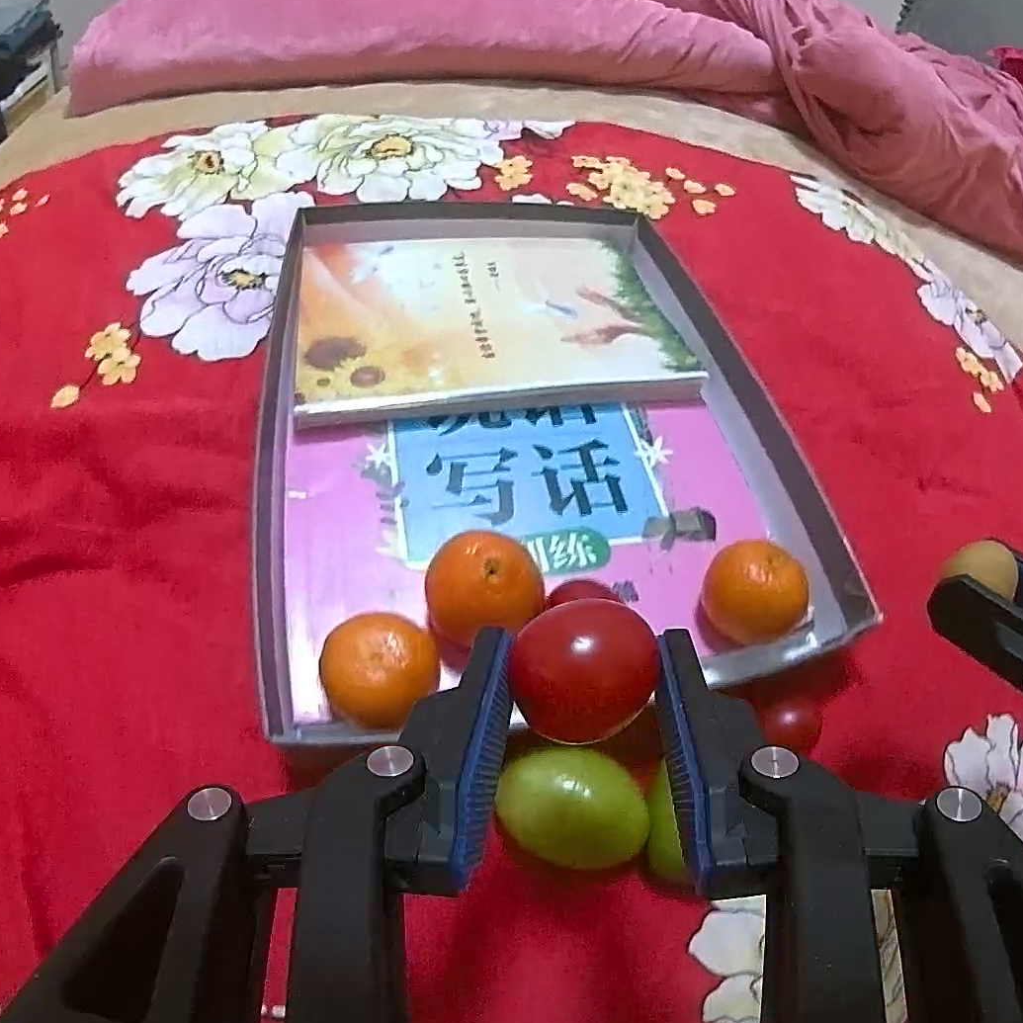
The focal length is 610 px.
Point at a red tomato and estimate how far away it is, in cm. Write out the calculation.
Location: (583, 673)
Opposite edges: (508, 670), (657, 670)
Size in pixels = 657 − 508 = 149 px
Real size ≈ 2.7 cm
Depth = focal length × real size ÷ size in pixels = 610 × 2.7 ÷ 149 = 11.1 cm
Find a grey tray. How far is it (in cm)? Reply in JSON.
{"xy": [801, 464], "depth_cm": 26.7}
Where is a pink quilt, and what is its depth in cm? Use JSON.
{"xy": [700, 40], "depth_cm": 61.8}
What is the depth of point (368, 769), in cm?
7.6
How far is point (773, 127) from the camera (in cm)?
68.2
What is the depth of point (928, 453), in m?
0.337
